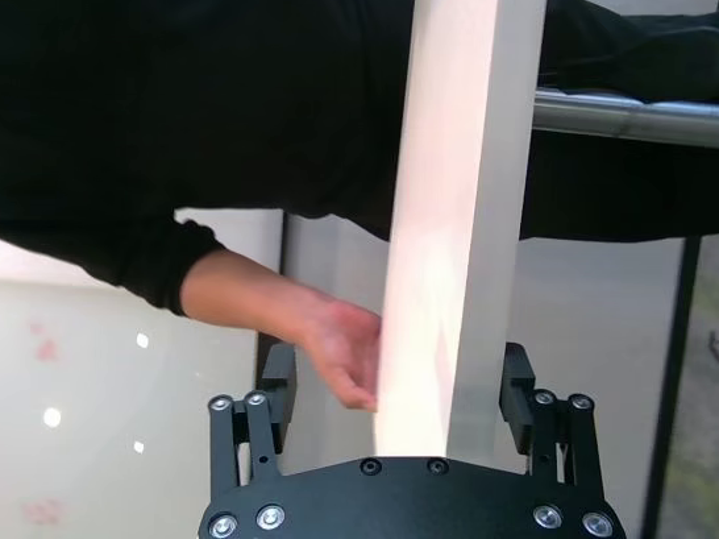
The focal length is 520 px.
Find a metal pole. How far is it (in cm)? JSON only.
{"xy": [670, 123], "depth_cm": 36.6}
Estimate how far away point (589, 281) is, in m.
1.26
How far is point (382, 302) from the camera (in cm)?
124.2
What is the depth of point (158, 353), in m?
1.24
